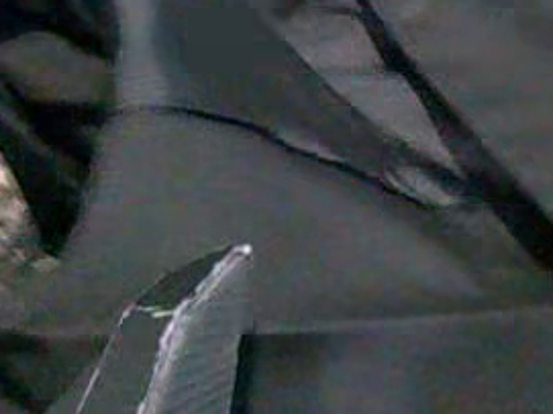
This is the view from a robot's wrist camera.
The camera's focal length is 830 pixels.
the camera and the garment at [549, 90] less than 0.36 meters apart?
Yes
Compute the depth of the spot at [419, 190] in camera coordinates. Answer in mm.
182 millimeters
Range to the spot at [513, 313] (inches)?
5.7 inches
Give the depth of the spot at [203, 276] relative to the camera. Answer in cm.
9.8 centimeters
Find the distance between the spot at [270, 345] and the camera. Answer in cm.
12.5 centimeters
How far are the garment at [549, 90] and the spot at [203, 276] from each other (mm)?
132 millimeters
